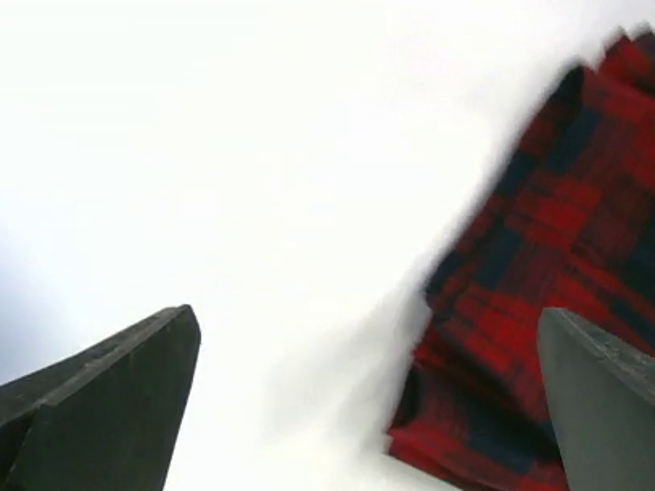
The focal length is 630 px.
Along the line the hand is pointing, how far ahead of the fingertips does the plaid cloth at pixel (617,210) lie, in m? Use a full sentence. Measured along the approach axis, the fingertips are short of the plaid cloth at pixel (617,210) by 0.181 meters.
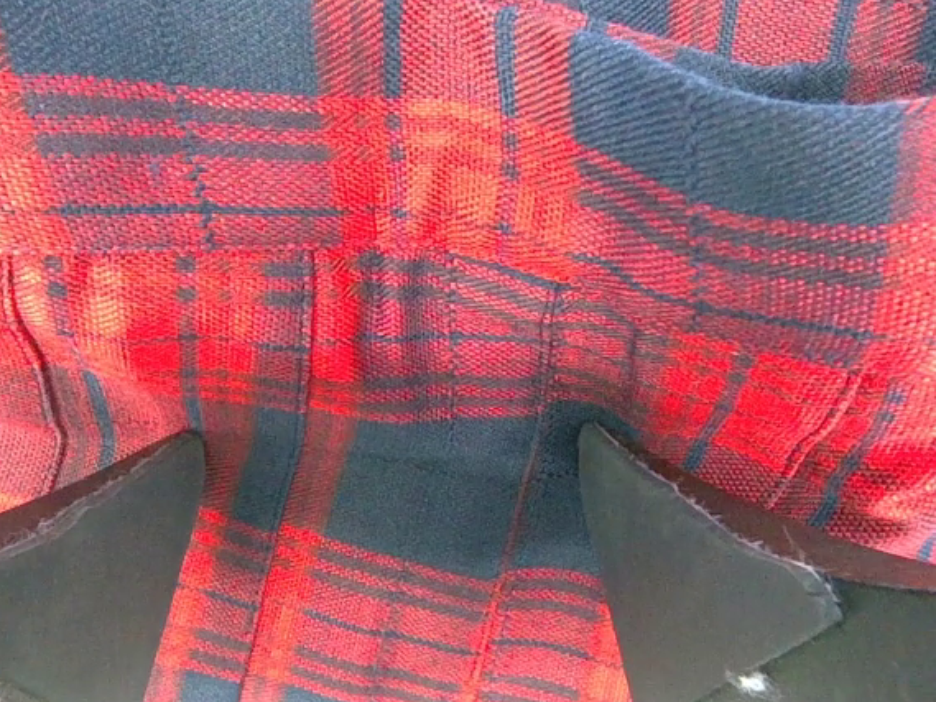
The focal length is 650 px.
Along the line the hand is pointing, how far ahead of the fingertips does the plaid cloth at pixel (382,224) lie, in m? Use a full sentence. Measured along the approach axis, the fingertips are short of the plaid cloth at pixel (382,224) by 0.021 meters.
